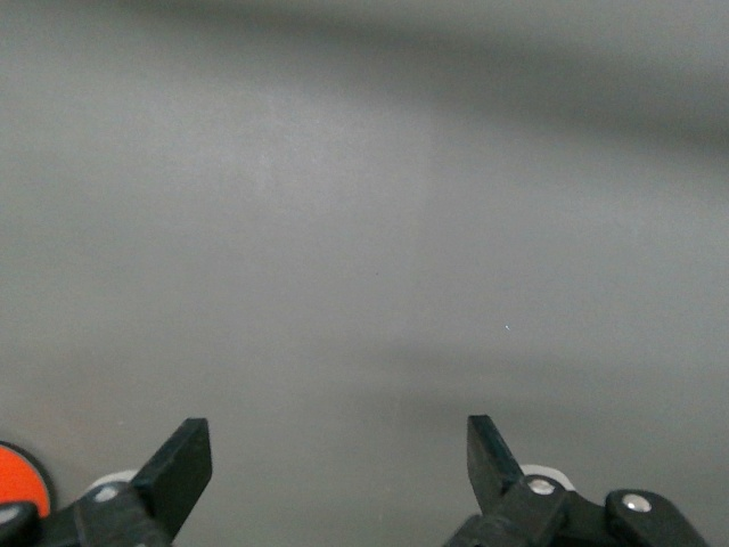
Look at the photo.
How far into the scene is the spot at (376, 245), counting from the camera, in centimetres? 58.6
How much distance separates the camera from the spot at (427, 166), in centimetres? 57.6
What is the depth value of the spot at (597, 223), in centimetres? 58.5
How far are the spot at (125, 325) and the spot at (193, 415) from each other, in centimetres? 15.4
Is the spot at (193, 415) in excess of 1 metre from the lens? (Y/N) N.
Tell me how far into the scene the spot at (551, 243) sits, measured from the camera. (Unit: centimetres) 58.7
